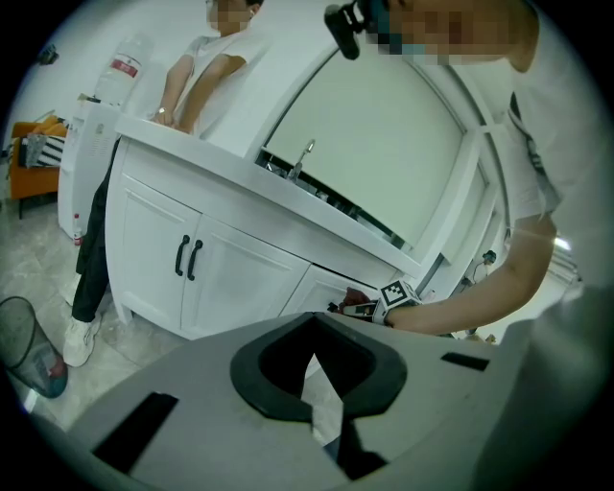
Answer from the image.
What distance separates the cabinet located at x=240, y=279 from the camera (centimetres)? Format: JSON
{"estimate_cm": 34.9}
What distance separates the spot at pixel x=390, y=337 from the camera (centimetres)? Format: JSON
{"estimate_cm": 7.1}
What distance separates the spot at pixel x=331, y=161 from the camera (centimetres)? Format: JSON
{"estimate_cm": 86.0}
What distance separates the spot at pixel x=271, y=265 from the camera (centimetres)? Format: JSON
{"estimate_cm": 35.3}
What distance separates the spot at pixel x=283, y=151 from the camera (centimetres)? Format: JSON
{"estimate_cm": 79.6}
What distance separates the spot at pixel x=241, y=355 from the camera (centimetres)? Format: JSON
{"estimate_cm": 5.4}
